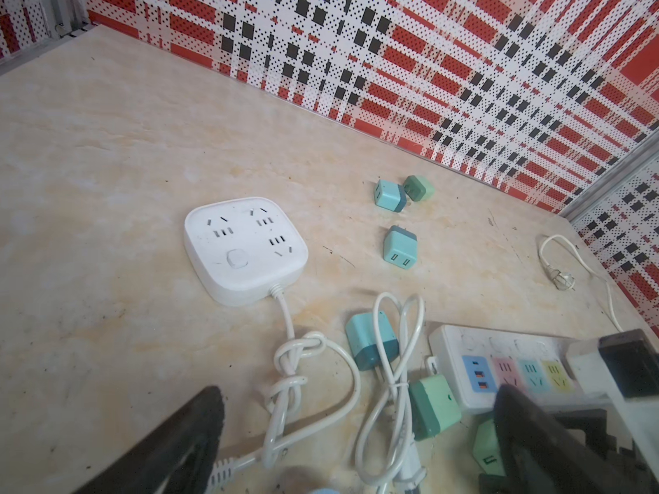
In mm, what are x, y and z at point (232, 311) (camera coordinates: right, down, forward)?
(-84, 54, 260)

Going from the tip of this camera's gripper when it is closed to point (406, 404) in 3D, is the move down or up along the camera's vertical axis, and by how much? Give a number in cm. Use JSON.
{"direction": "down", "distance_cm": 7.1}

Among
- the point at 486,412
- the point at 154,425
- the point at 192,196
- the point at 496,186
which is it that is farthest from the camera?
the point at 496,186

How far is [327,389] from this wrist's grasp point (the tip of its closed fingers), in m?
0.165

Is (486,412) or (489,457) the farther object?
(486,412)

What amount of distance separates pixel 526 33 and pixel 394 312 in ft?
1.866

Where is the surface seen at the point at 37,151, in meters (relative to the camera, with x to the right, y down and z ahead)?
(-0.273, -0.084, 0.294)

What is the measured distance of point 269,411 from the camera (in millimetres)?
216

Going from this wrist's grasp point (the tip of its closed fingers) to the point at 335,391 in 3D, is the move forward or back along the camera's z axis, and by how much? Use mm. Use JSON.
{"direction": "forward", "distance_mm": 152}

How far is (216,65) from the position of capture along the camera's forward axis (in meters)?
0.548

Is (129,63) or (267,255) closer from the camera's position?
(267,255)

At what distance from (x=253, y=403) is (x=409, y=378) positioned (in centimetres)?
15.1

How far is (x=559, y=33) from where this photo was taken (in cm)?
48.5

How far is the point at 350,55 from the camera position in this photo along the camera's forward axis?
0.533m

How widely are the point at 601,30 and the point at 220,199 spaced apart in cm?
74.3

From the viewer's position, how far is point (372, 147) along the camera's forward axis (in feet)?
1.824

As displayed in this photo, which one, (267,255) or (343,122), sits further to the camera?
(343,122)

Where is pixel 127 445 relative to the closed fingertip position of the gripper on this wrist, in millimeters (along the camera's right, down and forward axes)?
(-133, 65, 94)

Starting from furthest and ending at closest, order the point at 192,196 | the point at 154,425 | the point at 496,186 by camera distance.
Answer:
the point at 496,186, the point at 192,196, the point at 154,425

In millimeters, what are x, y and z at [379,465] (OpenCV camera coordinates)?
(42, 164, 222)

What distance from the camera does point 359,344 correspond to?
258mm

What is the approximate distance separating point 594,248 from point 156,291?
100.7 centimetres

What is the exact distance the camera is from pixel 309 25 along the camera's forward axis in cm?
50.0

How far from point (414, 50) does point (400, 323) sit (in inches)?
19.85

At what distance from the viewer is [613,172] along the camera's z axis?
0.678m

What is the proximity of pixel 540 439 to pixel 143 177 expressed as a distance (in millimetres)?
372

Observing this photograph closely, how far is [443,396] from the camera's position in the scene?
24.7cm
